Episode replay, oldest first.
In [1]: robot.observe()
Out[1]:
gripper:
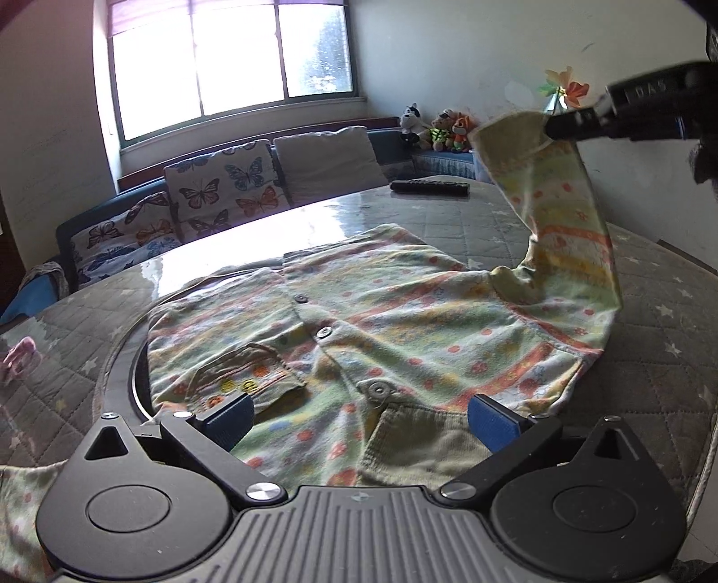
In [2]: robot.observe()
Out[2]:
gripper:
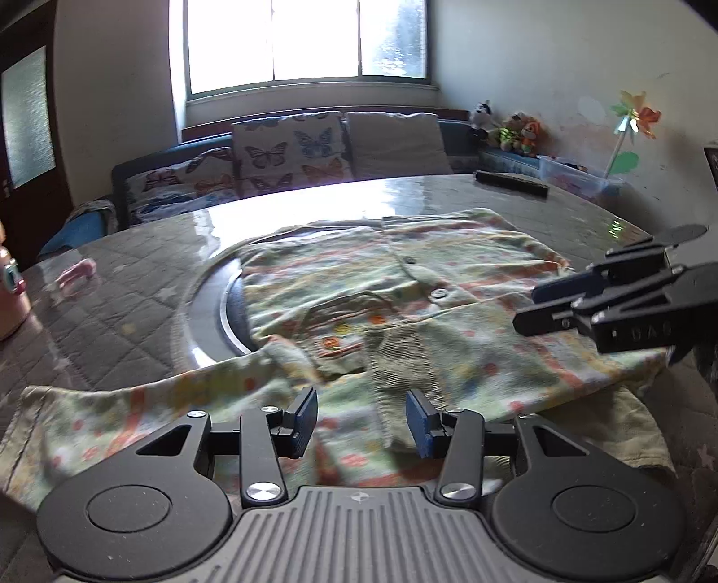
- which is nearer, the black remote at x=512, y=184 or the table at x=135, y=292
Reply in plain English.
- In the depth comparison of the black remote at x=512, y=184 and the table at x=135, y=292, the closer one is the table.
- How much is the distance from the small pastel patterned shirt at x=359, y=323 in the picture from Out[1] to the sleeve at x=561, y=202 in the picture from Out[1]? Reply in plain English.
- distance from the small pastel patterned shirt at x=359, y=323 in the picture from Out[1] to the sleeve at x=561, y=202 in the picture from Out[1] is roughly 200 mm
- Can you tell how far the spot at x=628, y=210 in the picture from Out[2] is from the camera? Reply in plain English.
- The distance between the camera and the spot at x=628, y=210 in the picture from Out[2] comes out to 1255 mm.
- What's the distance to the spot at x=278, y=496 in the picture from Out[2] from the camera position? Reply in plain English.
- The distance between the camera and the spot at x=278, y=496 in the picture from Out[2] comes out to 59 mm.
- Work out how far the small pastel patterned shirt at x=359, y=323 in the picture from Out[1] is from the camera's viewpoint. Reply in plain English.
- From the lens, the small pastel patterned shirt at x=359, y=323 in the picture from Out[1] is about 285 mm away.
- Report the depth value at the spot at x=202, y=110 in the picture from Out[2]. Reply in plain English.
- The scene depth at the spot at x=202, y=110 in the picture from Out[2] is 1899 mm.
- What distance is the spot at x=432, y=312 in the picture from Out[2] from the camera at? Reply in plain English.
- Along the camera's viewing axis, the spot at x=432, y=312 in the picture from Out[2] is 261 mm out.
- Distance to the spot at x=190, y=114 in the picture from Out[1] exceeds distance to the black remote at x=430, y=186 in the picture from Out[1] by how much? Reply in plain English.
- Taking the black remote at x=430, y=186 in the picture from Out[1] as the reference, the spot at x=190, y=114 in the picture from Out[1] is farther away by 1378 mm.
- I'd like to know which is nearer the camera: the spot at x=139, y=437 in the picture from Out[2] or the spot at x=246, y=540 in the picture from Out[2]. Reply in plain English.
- Of the spot at x=139, y=437 in the picture from Out[2] and the spot at x=246, y=540 in the picture from Out[2], nearest the camera position is the spot at x=246, y=540 in the picture from Out[2].
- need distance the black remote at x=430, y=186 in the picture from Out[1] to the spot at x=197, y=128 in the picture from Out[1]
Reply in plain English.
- The real-world distance between the black remote at x=430, y=186 in the picture from Out[1] and the spot at x=197, y=128 in the picture from Out[1] is approximately 2231 mm.
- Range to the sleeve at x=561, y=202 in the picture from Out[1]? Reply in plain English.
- The camera is separated from the sleeve at x=561, y=202 in the picture from Out[1] by 223 mm.
